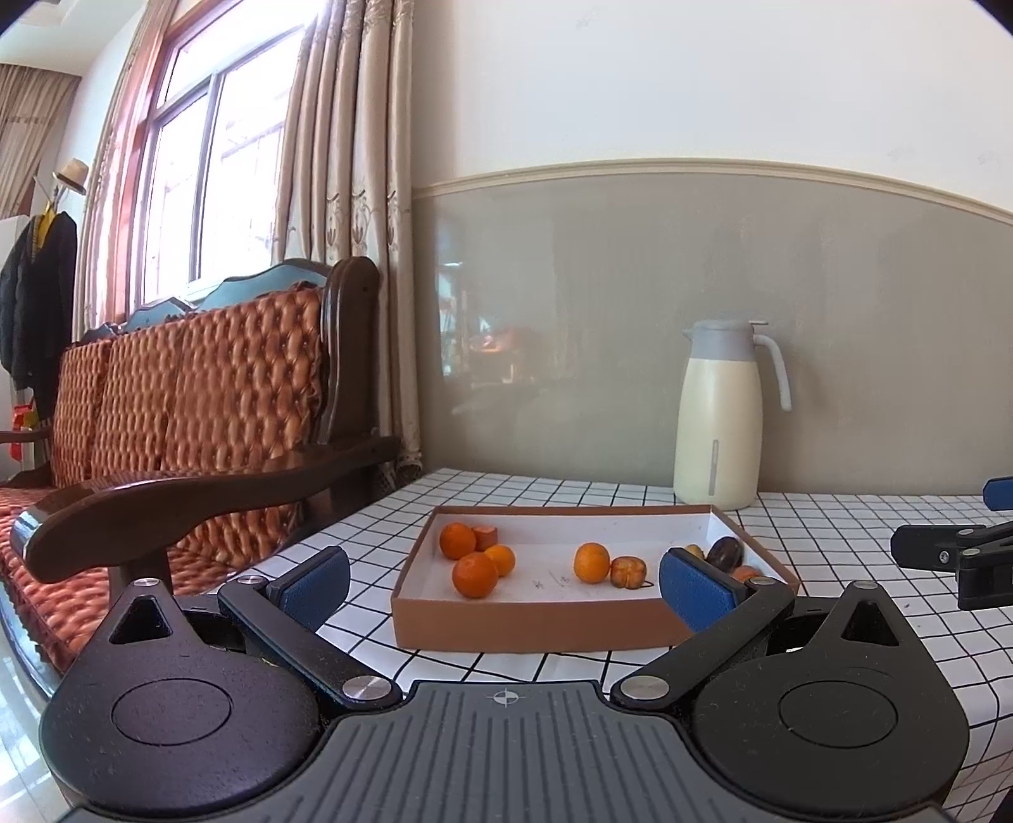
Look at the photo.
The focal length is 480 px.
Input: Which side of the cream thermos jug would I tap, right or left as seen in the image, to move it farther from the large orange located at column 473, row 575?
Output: left
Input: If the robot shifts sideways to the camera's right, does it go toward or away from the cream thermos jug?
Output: toward
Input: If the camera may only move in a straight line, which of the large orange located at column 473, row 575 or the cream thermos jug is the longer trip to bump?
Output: the cream thermos jug
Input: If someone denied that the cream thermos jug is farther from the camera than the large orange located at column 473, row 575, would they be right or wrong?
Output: wrong
